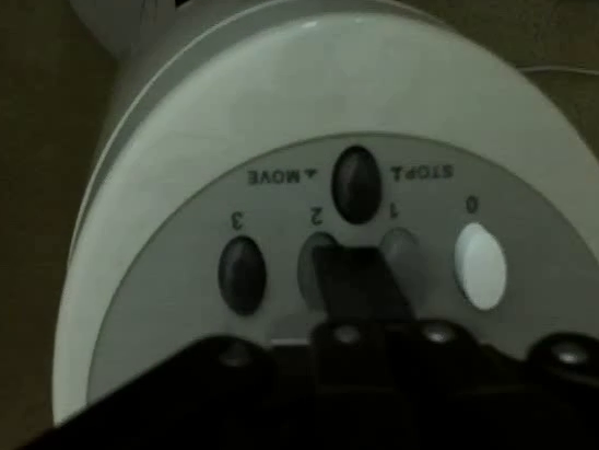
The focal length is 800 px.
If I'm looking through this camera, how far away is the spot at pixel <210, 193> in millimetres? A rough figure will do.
178 mm.
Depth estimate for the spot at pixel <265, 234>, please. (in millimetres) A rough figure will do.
181 mm.
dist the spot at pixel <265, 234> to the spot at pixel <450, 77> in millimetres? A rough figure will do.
53 mm.
